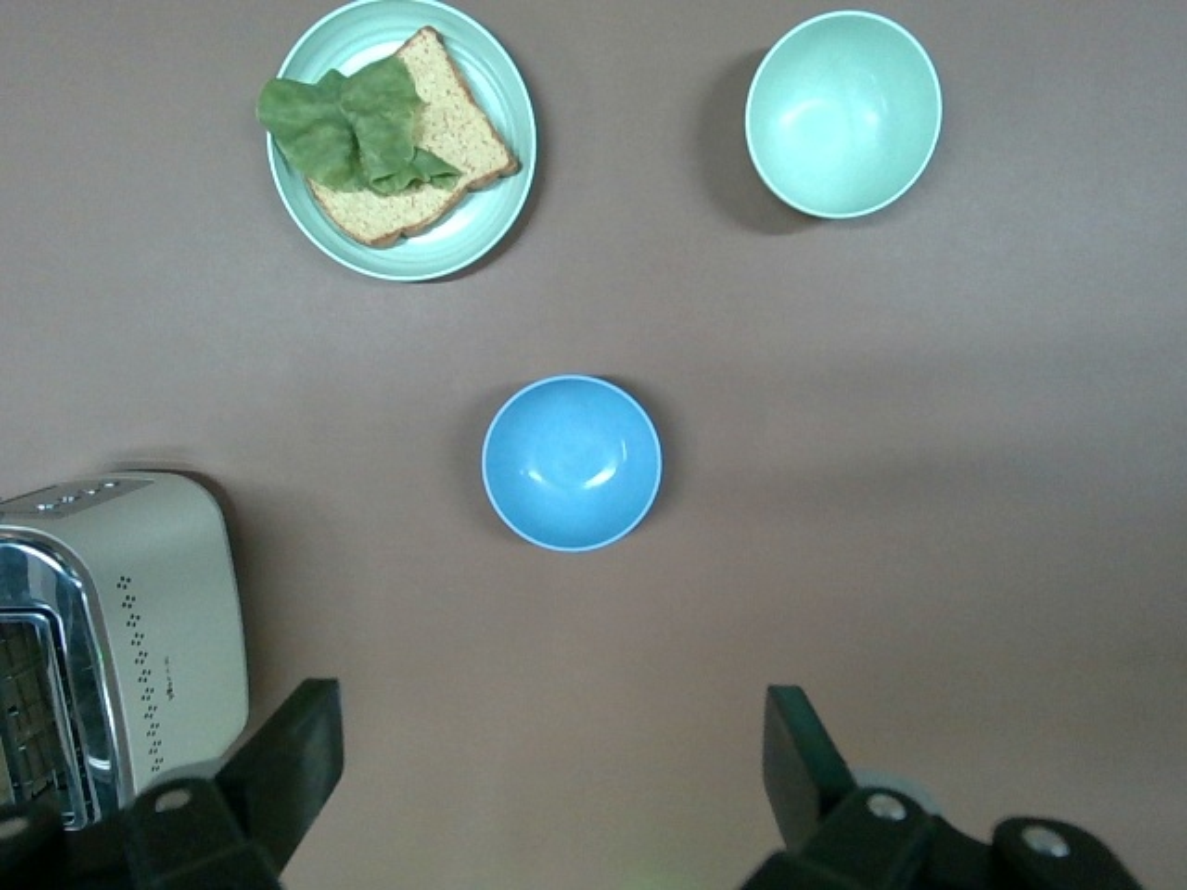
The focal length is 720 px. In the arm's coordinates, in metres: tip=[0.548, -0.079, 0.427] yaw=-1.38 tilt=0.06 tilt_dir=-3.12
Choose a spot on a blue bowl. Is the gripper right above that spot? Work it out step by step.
Blue bowl: pixel (570, 449)
Going straight down, the gripper lands at: (592, 451)
Offset right in the picture ≈ -0.018 m
Offset up in the picture ≈ 0.001 m
Picture right, in the arm's axes = (cos(yaw), sin(yaw)) = (cos(-1.38), sin(-1.38)) = (0.190, -0.982)
Picture up, in the arm's axes = (-sin(yaw), cos(yaw)) = (0.982, 0.190)
Move = offset right × picture right + offset up × picture up = -0.018 × (0.190, -0.982) + 0.001 × (0.982, 0.190) = (-0.002, 0.018) m
New position = tip + move = (0.548, -0.079) + (-0.002, 0.018) = (0.546, -0.061) m
Length of the move = √((-0.002)² + 0.018²) = 0.018 m
Lined up (within 0.02 m)? 0.018 < 0.02, so yes
